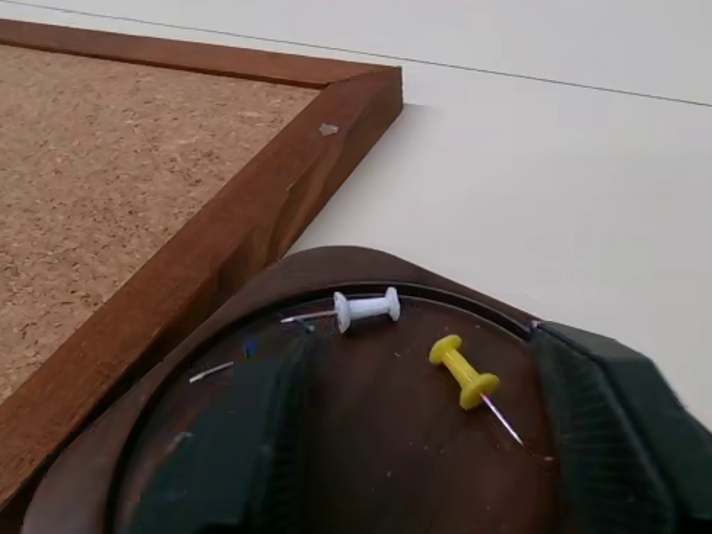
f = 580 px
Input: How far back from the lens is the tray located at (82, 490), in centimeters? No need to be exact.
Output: It's about 8 centimeters away.
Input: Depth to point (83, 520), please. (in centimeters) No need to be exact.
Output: Depth: 8 centimeters.
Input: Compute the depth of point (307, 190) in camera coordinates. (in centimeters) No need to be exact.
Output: Point (307, 190) sits about 15 centimeters away.
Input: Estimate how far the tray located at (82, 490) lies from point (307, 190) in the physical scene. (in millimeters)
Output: Somewhere around 93 millimeters.
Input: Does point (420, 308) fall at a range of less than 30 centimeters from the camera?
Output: Yes.
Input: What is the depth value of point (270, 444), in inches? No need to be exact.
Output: The depth is 3 inches.
